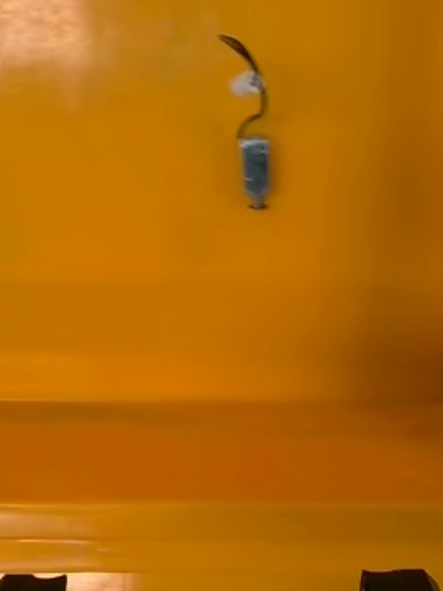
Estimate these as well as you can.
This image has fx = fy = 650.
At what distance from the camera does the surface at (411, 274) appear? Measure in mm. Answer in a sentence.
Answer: The camera sees the surface at (411, 274) at a depth of 267 millimeters.
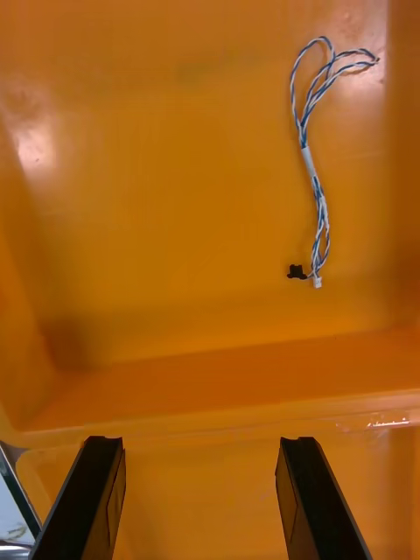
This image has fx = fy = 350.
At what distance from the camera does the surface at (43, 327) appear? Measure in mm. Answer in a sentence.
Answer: The camera sees the surface at (43, 327) at a depth of 285 millimeters.
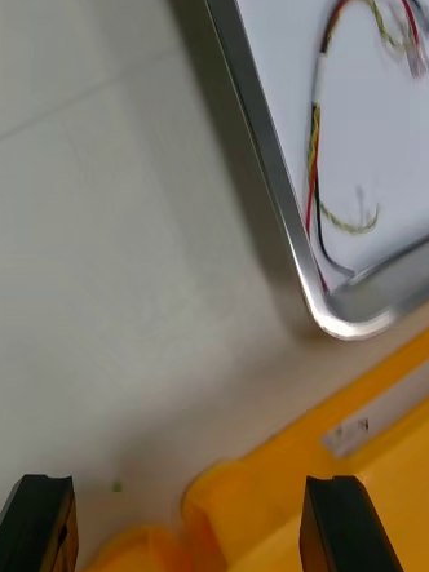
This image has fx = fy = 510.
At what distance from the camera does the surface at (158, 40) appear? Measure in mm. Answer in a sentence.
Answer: The camera sees the surface at (158, 40) at a depth of 215 millimeters.
